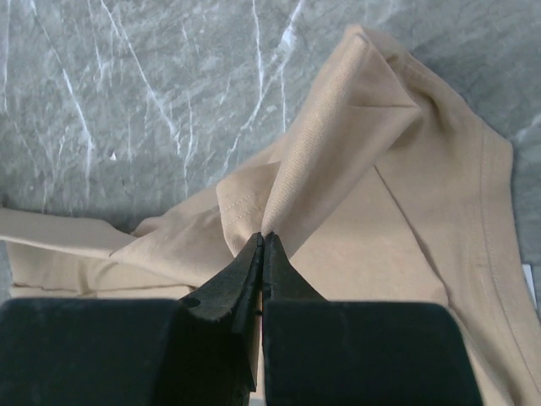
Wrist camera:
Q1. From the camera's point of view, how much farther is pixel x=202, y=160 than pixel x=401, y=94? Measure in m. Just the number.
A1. 0.116

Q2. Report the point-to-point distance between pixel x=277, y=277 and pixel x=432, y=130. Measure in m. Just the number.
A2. 0.179

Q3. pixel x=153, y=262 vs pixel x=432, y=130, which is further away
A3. pixel x=153, y=262

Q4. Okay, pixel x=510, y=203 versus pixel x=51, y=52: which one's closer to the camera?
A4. pixel x=510, y=203

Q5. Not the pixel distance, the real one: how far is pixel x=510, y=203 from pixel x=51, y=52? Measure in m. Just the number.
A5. 0.492

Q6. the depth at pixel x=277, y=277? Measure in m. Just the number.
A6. 0.094

